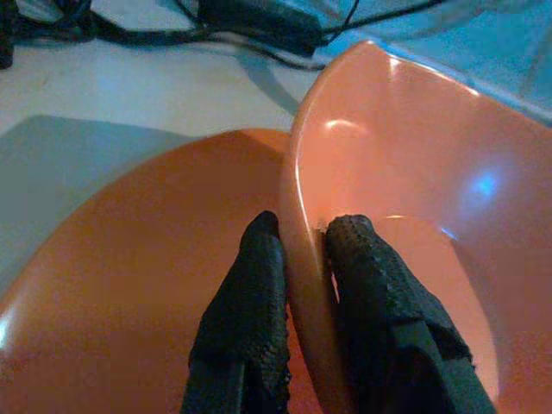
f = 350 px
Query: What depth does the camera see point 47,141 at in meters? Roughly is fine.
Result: 0.18 m
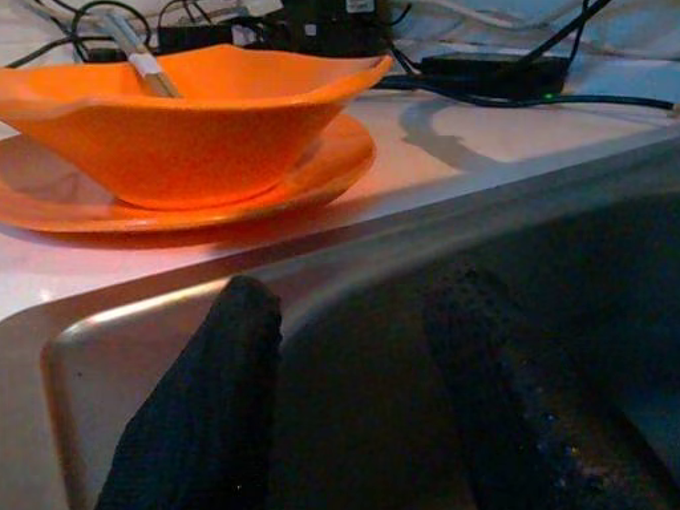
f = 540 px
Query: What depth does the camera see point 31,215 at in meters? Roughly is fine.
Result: 0.23 m
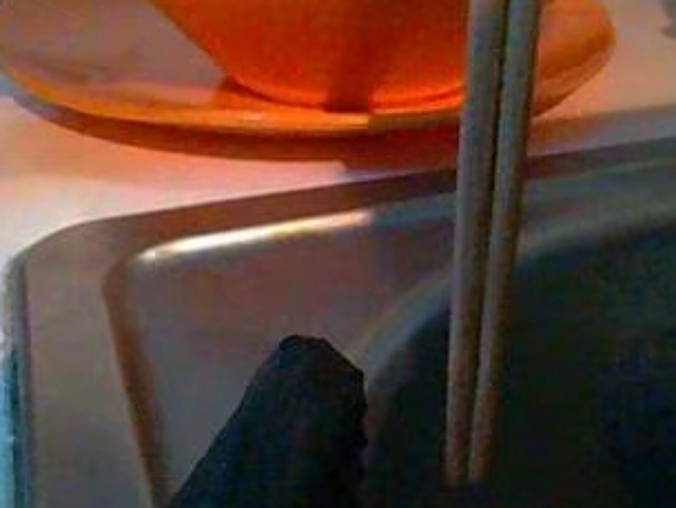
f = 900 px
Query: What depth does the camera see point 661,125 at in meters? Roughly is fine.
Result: 0.28 m
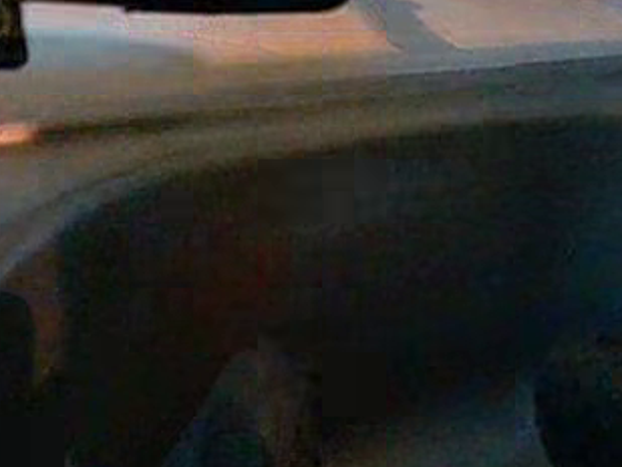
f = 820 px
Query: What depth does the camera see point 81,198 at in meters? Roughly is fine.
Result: 0.22 m
